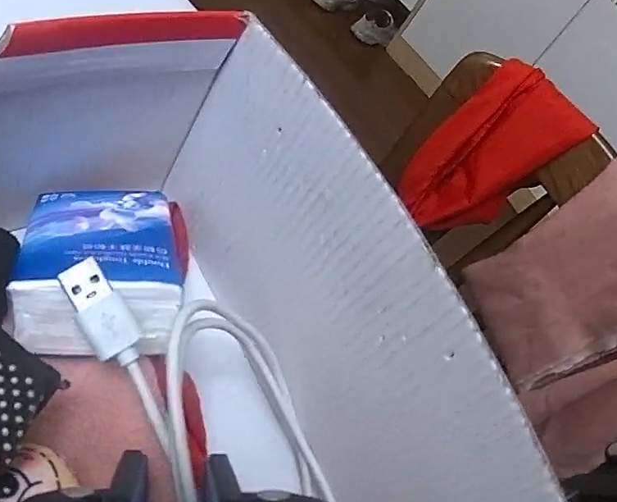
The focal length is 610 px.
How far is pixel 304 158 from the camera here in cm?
19.9

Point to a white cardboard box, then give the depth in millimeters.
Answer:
(315, 227), 203 millimeters

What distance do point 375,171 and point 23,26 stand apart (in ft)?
0.359

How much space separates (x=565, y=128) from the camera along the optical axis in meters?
0.516

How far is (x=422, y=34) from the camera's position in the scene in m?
1.902

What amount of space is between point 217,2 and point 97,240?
1.751m

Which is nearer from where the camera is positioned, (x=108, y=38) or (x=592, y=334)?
(x=108, y=38)

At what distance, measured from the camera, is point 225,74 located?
216 mm

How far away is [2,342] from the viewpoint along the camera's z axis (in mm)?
133

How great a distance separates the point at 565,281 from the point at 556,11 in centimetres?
131.9

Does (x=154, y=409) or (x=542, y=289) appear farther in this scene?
(x=542, y=289)

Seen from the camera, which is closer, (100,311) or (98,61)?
(100,311)

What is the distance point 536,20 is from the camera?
159.7cm

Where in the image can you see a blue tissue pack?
(102, 252)

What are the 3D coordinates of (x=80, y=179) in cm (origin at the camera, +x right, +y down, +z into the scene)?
(-8.7, -2.9, 22.6)

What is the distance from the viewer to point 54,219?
195 millimetres

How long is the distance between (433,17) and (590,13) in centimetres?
53.8

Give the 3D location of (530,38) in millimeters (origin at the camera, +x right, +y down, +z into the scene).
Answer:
(668, -621, 1634)

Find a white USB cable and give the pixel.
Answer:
(274,391)

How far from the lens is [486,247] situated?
61.1cm
